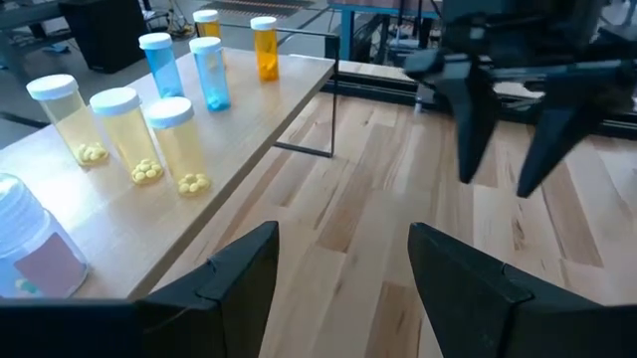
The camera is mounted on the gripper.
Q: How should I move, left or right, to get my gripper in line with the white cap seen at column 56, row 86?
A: Looks like left.
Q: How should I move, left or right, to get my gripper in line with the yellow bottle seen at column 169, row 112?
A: Looks like left.
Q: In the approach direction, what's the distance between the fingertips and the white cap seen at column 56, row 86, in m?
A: Estimated 0.121 m.
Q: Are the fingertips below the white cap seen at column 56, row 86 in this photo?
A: Yes.
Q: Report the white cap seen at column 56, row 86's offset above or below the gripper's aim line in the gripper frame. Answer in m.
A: In the end effector's frame, the vertical correction needed to align with the white cap seen at column 56, row 86 is 0.043 m up.
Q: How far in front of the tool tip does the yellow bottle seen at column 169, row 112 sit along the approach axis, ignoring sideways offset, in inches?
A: Roughly 3.4 in.
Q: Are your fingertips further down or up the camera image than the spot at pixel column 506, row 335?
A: The fingertips are further up in the camera image.
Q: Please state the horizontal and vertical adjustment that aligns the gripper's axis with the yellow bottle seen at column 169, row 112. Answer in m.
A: It's 0.096 m to the left and 0.030 m up in the gripper's frame.
